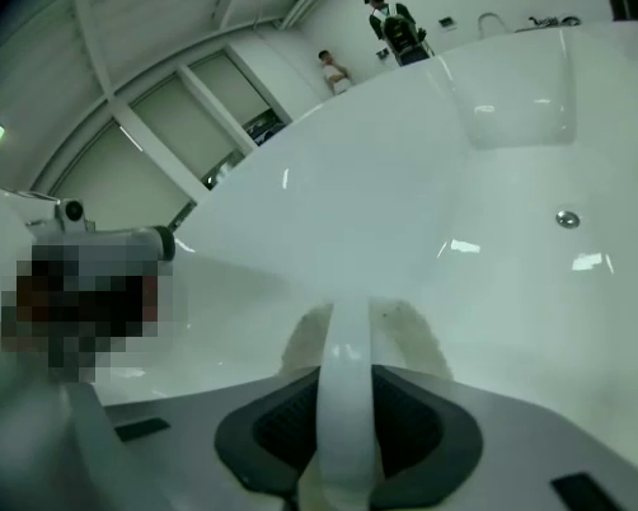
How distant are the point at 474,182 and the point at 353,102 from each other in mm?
495

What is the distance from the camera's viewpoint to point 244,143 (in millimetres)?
2415

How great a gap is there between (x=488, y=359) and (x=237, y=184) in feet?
1.68

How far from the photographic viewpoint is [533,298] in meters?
0.23

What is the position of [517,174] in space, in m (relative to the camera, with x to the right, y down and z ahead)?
(0.638, -0.291, 0.409)

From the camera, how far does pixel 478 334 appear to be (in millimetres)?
270

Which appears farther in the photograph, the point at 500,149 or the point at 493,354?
the point at 500,149

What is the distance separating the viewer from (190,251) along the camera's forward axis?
0.25m

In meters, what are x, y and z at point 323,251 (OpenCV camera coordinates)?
(0.007, -0.008, 0.338)

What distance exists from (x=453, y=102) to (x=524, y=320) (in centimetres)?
93.9

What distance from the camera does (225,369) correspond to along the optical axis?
0.823 feet

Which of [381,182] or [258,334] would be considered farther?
[381,182]

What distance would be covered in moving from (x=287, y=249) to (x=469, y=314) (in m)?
0.38

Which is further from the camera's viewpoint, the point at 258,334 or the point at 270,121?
the point at 270,121

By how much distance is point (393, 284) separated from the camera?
402mm

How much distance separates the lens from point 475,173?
1.773 feet

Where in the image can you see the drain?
[567, 218]

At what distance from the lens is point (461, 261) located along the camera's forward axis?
389 mm
